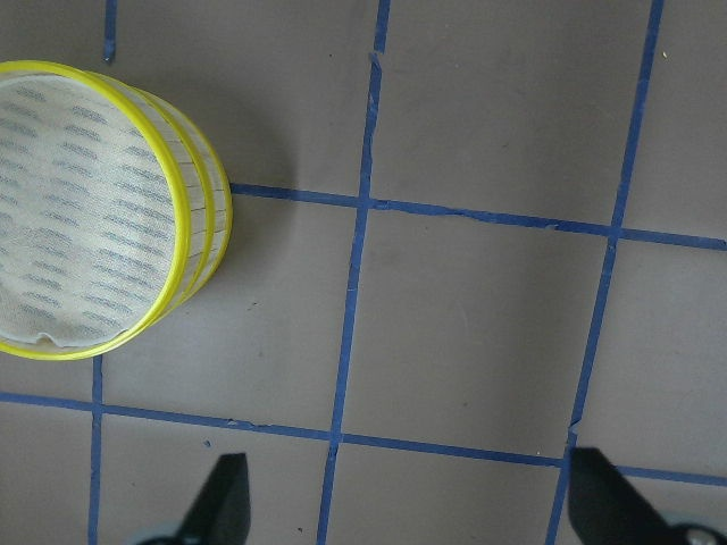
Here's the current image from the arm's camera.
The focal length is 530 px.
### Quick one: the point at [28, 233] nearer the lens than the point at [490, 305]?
Yes.

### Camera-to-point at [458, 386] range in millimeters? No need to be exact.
Roughly 522 mm.

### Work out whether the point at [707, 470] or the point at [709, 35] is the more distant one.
The point at [707, 470].

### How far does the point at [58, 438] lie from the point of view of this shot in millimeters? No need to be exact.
Roughly 546 mm.

